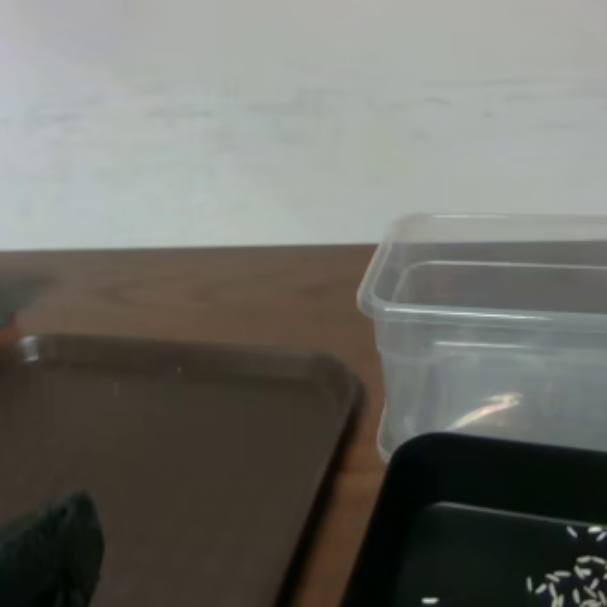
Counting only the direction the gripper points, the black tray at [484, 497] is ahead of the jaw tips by 0.172 metres.
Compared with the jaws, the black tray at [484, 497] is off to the right.
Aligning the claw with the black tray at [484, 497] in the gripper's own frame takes 0.050 metres right and 0.136 metres down.
